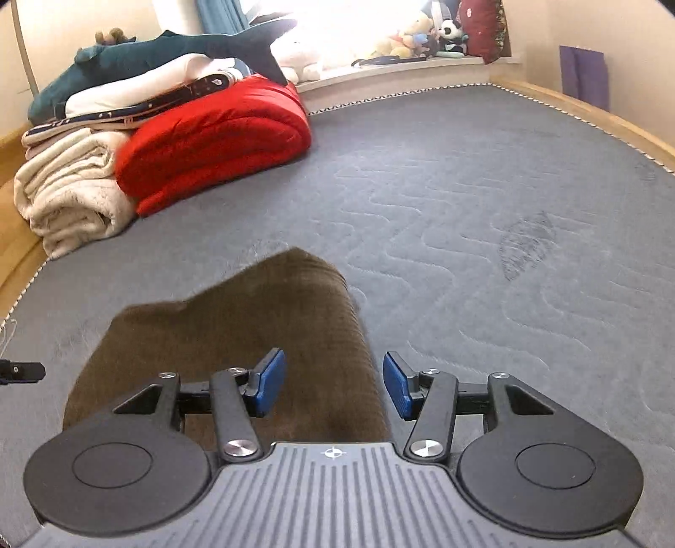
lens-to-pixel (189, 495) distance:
41mm
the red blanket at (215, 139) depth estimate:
696mm
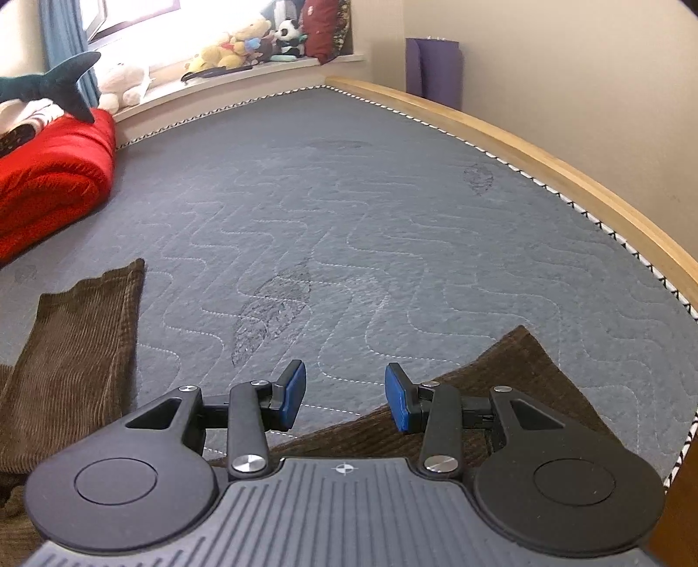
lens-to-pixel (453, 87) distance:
908mm
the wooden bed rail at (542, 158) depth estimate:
484mm
